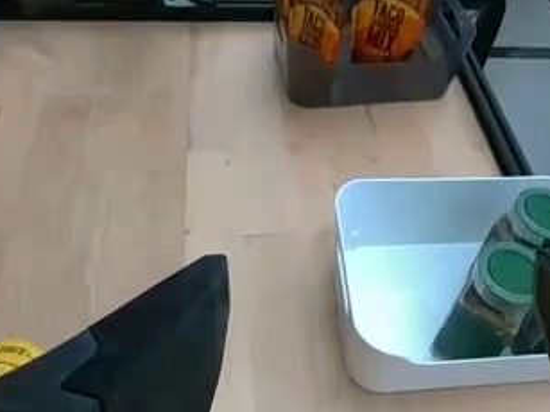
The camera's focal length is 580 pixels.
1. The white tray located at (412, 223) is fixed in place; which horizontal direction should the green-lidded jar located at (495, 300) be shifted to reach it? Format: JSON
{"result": "left"}
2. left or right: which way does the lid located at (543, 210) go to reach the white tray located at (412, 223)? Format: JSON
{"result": "left"}
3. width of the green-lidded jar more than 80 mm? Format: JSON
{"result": false}
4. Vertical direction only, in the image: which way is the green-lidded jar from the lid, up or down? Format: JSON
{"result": "down"}
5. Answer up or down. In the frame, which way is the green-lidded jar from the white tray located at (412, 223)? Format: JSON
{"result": "down"}
